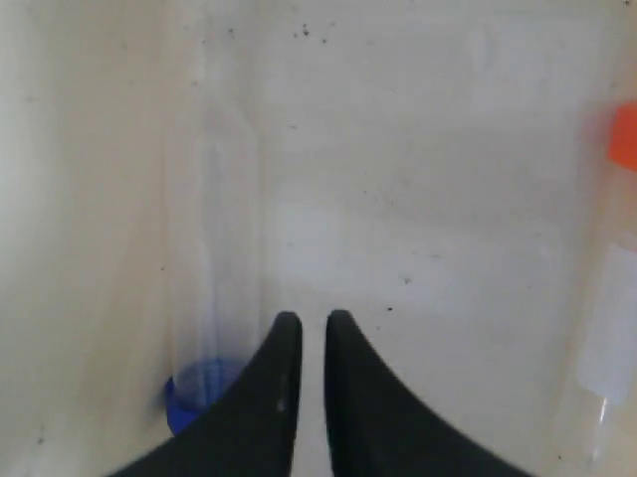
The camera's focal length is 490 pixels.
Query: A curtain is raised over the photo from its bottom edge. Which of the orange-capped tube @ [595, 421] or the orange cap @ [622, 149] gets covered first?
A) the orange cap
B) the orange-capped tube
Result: B) the orange-capped tube
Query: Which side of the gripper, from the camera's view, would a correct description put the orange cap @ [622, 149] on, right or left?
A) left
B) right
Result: B) right
